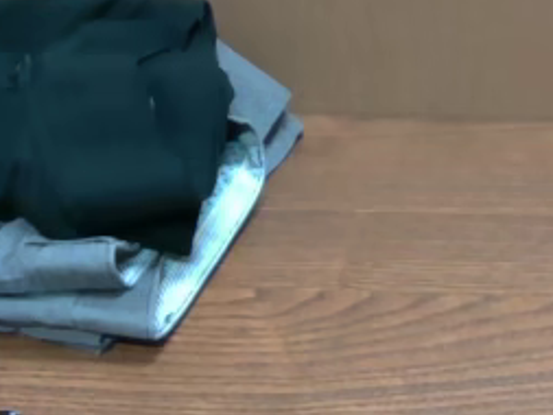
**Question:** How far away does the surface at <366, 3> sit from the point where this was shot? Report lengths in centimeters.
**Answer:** 56.0

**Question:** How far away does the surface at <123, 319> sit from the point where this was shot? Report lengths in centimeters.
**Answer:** 35.9

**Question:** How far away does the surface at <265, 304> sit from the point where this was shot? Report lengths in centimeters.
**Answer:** 39.6

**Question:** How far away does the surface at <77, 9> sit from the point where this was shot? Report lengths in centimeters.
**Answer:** 48.8

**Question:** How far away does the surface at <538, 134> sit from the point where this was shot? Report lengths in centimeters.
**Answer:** 56.7

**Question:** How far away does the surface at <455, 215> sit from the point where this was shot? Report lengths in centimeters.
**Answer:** 46.7

